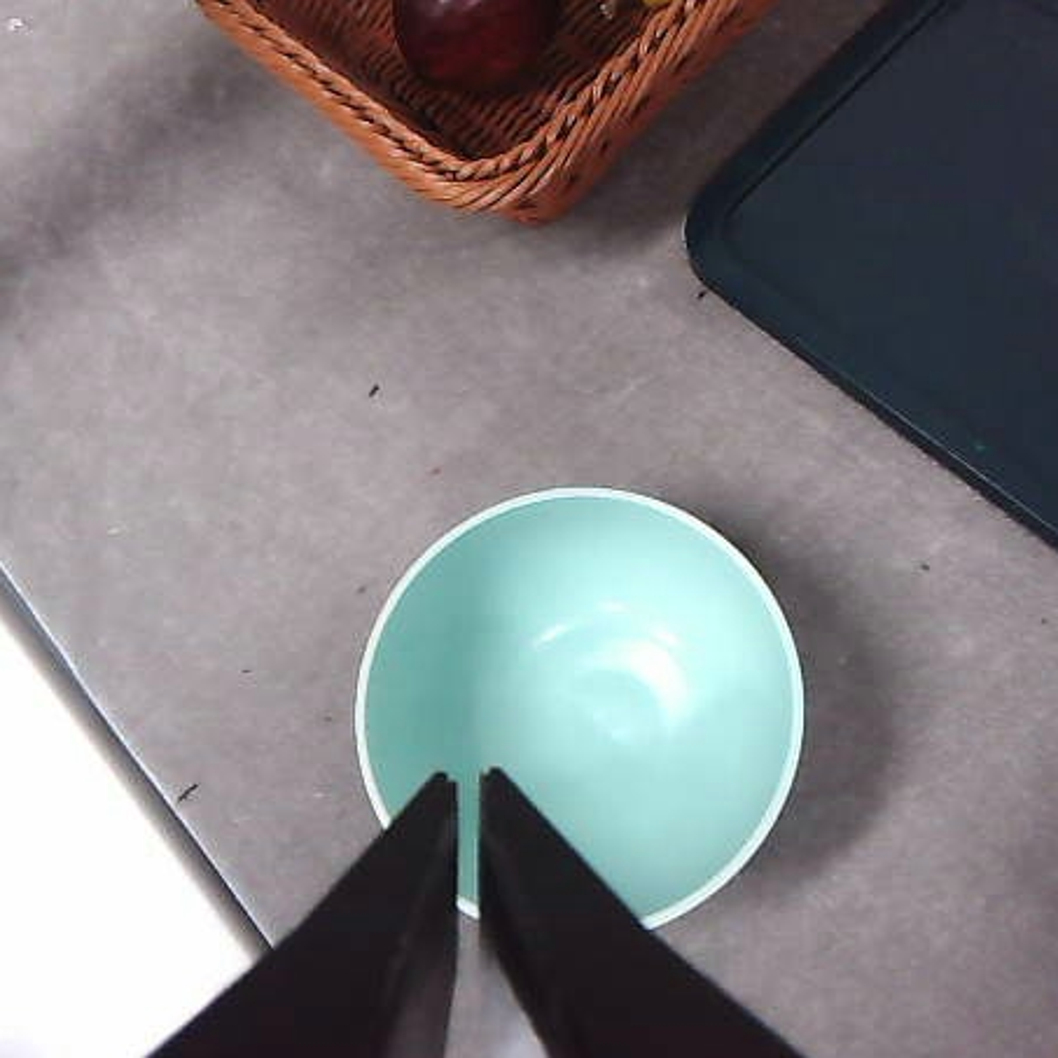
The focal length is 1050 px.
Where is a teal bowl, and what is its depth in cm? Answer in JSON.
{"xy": [580, 641], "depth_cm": 33.8}
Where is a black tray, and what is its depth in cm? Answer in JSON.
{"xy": [954, 225], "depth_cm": 34.1}
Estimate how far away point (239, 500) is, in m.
0.39
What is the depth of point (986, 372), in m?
0.32
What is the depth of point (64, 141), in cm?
48.0
